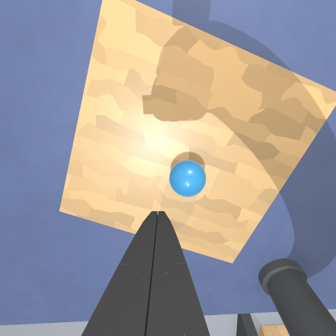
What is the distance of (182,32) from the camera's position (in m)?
0.256

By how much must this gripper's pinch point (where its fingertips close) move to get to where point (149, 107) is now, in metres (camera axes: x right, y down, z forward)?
(-0.020, -0.123, 0.152)

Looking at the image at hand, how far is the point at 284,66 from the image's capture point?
27.0cm

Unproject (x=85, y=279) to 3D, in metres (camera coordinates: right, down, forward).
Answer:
(-0.179, 0.242, 0.419)

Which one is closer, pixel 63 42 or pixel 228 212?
pixel 63 42

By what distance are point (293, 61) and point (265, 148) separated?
124mm

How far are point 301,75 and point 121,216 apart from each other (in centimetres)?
36.5

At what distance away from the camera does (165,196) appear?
1.126 ft

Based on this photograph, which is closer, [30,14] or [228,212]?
[30,14]

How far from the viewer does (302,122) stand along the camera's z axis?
0.297 m

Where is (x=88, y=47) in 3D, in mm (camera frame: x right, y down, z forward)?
(-107, -164, 263)

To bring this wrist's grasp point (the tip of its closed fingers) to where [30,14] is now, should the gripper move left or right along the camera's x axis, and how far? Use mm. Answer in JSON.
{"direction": "left", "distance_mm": 171}

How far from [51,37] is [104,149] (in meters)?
0.164

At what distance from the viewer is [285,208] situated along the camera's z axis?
0.353 m

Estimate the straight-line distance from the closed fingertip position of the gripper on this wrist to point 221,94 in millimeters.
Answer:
219

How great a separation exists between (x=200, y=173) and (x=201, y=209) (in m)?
0.101

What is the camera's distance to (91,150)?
0.314 meters

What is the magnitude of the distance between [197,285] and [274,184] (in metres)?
0.273

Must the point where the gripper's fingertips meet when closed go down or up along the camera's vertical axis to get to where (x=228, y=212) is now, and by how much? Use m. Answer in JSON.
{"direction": "down", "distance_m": 0.049}

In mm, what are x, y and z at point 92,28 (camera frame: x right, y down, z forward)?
(-99, -184, 255)

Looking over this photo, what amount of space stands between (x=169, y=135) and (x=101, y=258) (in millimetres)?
290

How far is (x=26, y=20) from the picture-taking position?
0.253 meters

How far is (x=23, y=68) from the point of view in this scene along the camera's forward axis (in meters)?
0.273

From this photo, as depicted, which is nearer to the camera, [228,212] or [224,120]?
[224,120]

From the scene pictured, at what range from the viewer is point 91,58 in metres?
0.267
